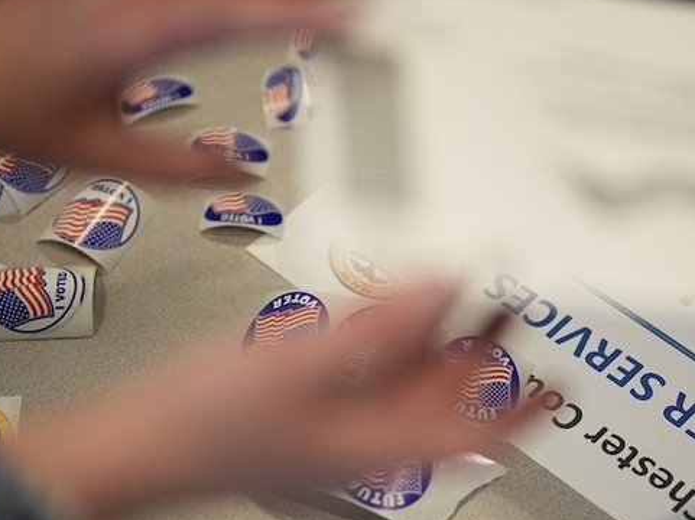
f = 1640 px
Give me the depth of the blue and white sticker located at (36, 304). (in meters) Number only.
0.700
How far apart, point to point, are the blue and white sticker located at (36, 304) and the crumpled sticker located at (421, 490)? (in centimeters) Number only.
18.6
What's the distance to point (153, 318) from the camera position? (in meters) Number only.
0.714
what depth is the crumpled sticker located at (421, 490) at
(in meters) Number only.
0.662
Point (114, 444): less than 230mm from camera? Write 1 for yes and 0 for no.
0
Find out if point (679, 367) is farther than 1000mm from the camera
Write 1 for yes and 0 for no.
0
